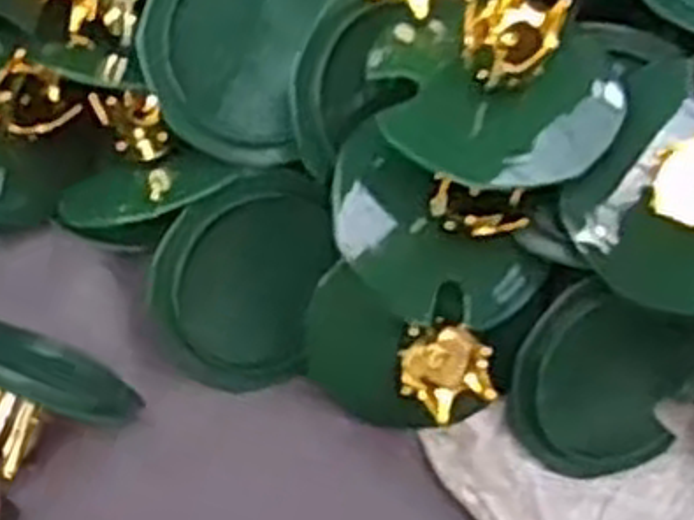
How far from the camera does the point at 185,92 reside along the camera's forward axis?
392mm

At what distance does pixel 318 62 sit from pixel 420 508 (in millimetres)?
148

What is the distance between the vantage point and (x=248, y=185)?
39.7cm

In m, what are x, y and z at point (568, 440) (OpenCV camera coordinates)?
(0.074, 0.061, 0.425)

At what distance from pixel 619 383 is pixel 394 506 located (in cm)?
8.9

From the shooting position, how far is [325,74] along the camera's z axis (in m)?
0.39

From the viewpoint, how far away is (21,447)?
0.38m

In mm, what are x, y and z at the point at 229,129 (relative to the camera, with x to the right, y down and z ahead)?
(-38, -43, 399)

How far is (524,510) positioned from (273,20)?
0.601ft

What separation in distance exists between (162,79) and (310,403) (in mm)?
118

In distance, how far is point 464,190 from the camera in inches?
14.97

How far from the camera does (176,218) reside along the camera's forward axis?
0.40m

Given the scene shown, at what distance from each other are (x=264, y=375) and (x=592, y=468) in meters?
0.12

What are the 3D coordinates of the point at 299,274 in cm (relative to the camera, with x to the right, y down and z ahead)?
(-1.6, 0.5, 41.2)

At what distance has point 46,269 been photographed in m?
0.43

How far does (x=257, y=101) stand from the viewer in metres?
0.40

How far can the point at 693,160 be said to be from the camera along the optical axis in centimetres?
37.0

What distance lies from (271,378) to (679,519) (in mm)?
146
